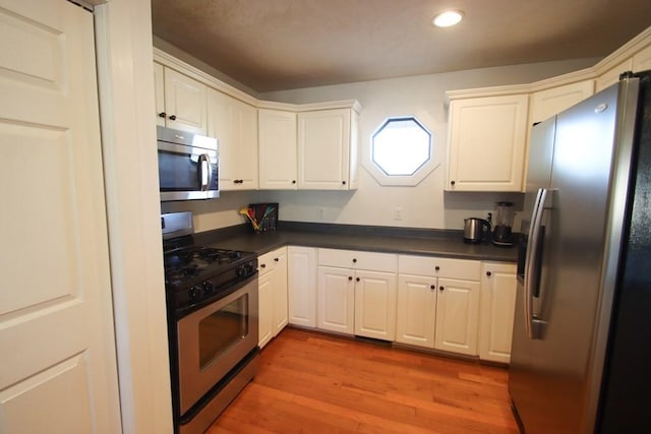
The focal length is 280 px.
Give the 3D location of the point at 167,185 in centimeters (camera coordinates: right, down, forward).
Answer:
(-95, -19, 171)

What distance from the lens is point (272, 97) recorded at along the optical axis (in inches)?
128

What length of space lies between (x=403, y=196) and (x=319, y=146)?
986mm

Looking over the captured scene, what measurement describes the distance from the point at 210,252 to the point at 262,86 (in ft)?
6.54

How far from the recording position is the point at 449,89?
2.66 m

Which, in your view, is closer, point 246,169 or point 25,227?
point 25,227

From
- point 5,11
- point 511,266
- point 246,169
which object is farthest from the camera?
point 246,169

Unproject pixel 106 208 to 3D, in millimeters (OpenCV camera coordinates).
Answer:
(-858, -32, 1108)

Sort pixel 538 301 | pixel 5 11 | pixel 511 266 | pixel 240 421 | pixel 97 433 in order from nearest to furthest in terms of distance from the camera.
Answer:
pixel 5 11 < pixel 97 433 < pixel 538 301 < pixel 240 421 < pixel 511 266

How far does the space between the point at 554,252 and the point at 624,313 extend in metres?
0.38

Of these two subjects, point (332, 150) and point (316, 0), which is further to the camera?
point (332, 150)

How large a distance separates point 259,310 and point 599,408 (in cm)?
199

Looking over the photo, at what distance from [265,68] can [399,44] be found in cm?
121

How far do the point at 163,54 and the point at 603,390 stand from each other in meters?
2.67

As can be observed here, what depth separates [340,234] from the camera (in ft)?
10.1

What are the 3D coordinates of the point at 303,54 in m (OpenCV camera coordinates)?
(-0.18, -1.34, 2.33)

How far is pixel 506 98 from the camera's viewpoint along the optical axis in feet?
7.48

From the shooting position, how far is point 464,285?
2.27 metres

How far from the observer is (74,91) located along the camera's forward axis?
1004 millimetres

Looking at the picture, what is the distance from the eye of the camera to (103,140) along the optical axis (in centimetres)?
109

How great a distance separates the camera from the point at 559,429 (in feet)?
3.94

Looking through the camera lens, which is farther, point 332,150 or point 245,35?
point 332,150

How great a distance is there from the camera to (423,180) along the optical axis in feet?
9.27
